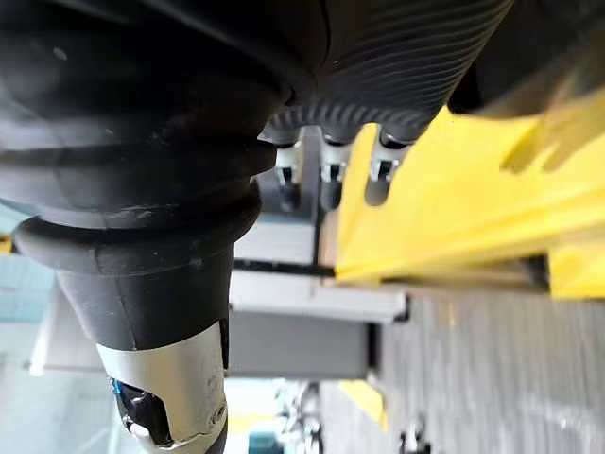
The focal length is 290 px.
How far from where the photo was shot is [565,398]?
78.4 cm

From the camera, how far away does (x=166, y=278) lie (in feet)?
0.201

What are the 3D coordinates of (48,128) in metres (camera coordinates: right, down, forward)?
(-0.036, -0.016, 0.041)

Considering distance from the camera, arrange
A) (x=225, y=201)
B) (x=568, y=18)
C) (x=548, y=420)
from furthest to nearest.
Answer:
1. (x=548, y=420)
2. (x=568, y=18)
3. (x=225, y=201)

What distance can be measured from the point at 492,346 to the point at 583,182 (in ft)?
3.744

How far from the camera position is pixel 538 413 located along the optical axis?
0.860m

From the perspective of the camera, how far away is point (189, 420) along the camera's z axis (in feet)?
0.252

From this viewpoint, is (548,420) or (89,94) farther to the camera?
(548,420)

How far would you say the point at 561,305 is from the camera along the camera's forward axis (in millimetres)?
816

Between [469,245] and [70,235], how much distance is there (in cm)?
23.8

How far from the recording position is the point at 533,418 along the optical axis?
872 millimetres

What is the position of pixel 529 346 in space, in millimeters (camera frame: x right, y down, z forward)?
(729, 336, 905)

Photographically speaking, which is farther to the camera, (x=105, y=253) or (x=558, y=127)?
(x=558, y=127)

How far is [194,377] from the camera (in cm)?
7.5

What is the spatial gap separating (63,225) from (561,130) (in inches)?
8.59

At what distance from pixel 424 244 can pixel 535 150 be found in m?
0.121

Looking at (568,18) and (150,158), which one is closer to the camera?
(150,158)

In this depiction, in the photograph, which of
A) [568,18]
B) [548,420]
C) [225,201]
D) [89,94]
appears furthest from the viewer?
[548,420]

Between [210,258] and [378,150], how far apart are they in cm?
10.3

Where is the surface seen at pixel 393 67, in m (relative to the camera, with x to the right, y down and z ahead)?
(0.023, -0.042, 0.070)

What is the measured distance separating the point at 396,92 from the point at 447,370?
146.7 cm

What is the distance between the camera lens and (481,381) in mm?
1081

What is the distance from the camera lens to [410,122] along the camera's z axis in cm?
9.8
